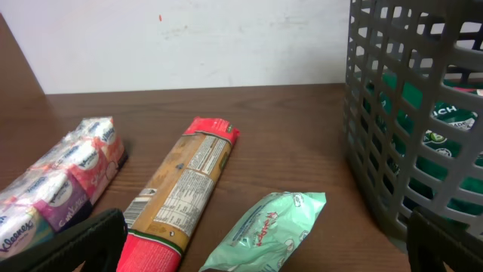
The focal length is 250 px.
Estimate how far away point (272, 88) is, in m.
0.599
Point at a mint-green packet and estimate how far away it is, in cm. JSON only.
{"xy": [270, 230], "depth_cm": 22.4}
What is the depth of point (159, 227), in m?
0.252
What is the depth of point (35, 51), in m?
0.583
